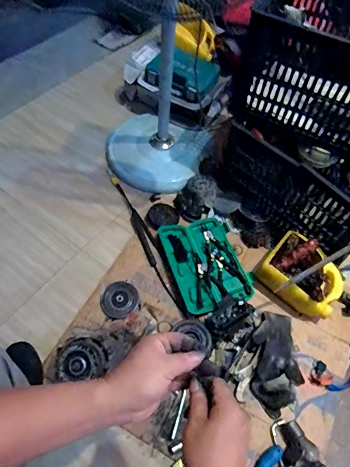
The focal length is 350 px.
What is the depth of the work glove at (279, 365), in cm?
89.0
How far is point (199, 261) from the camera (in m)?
1.015
